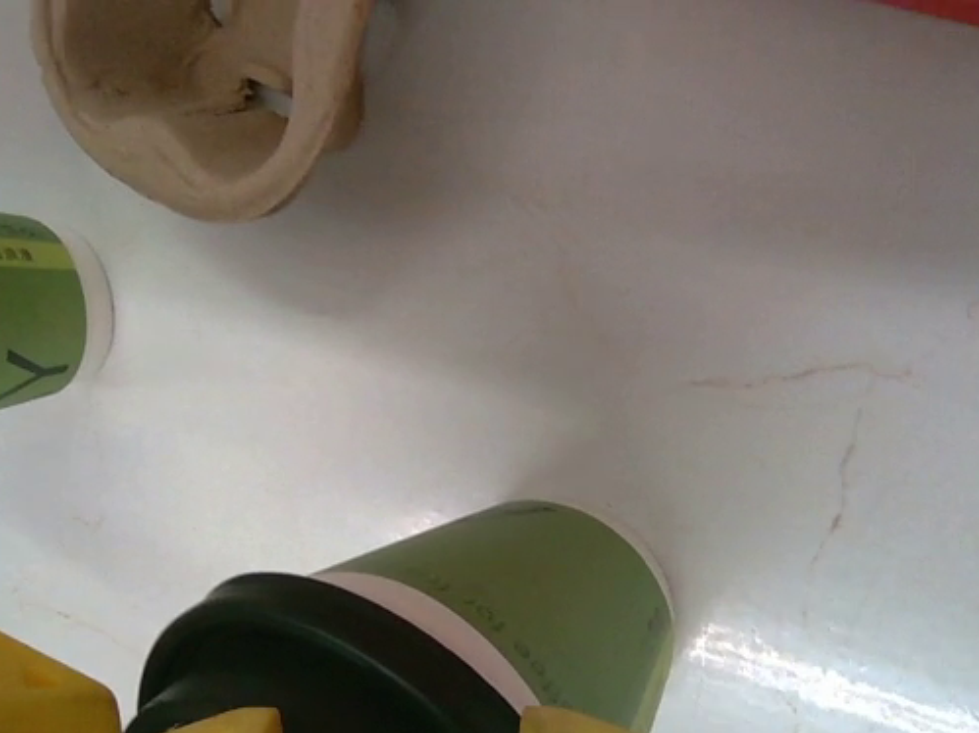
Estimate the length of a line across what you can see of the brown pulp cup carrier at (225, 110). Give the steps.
Real span ≈ 8.3 cm
Edges: (55, 110), (361, 110)
Span in the image = 361 - 55 = 306 px
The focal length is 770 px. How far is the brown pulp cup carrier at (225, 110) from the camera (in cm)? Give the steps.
Distance = focal length · real span / span in the image = 770 · 8.3 / 306 = 20.9 cm
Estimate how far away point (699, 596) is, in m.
0.192
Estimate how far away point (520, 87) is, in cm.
18.8
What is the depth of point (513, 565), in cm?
14.7
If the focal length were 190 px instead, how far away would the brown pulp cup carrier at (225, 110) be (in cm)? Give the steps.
Distance = focal length · real span / span in the image = 190 · 8.3 / 306 = 5.2 cm
